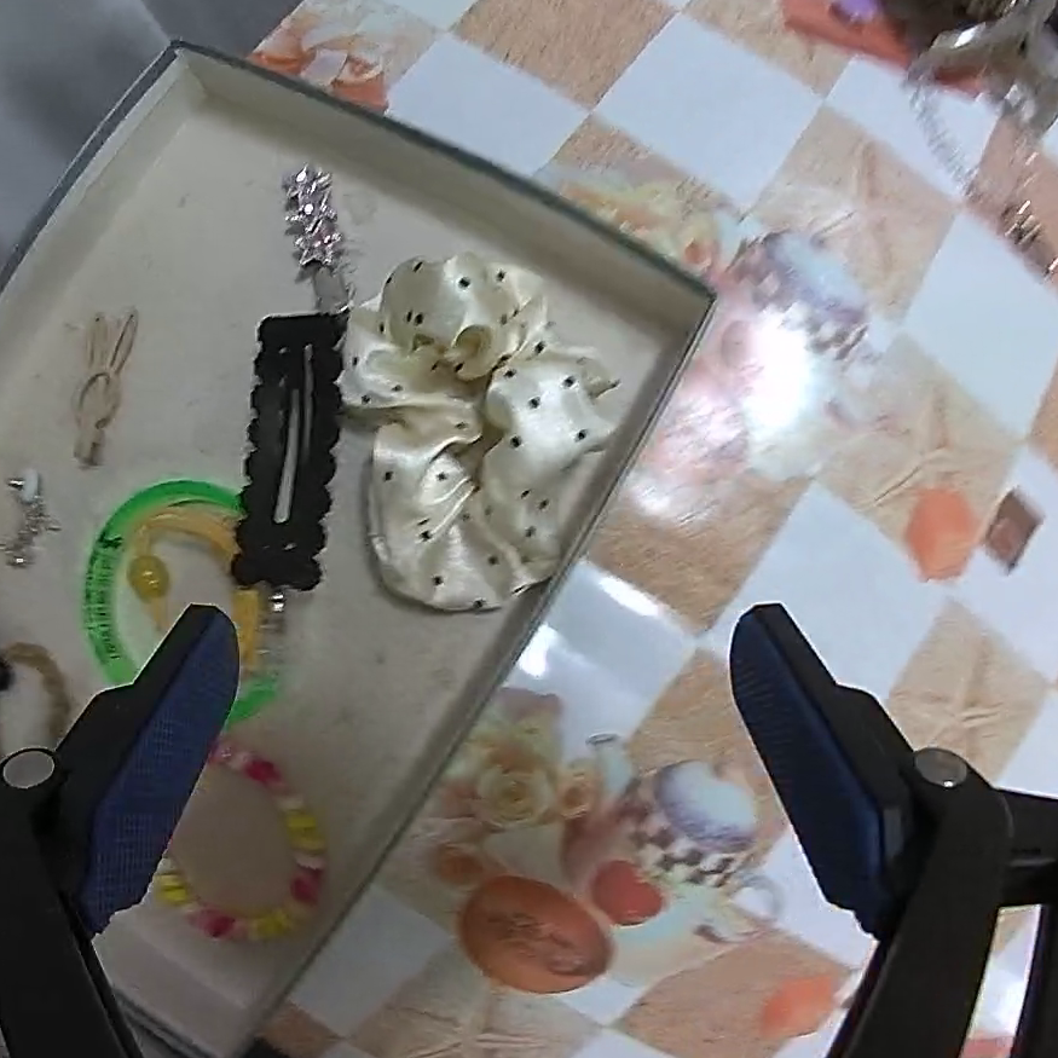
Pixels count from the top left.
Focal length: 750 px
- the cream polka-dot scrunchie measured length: 9.5 cm
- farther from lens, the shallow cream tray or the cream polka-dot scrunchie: the shallow cream tray
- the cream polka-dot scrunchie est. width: 6.2 cm
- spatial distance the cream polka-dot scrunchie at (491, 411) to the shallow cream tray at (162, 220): 15.1 cm
